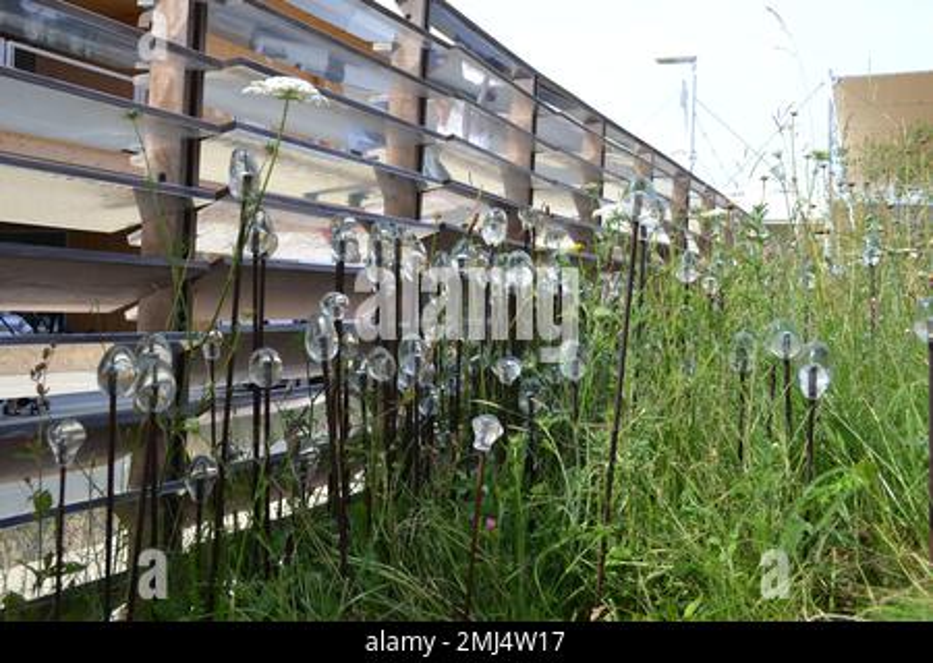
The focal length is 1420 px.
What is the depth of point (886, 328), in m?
2.487
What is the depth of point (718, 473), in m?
2.116
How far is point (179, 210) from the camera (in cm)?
231.7
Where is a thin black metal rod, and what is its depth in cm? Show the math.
Position in the image: (229, 405)
Endpoints: (212, 616), (245, 177)
Size in the image = √((245 − 212)² + (616 − 177)²) = 440 px
True size ≈ 58.5 cm
Depth = focal length × true size ÷ size in the image = 1420 × 58.5 ÷ 440 = 188.8 cm
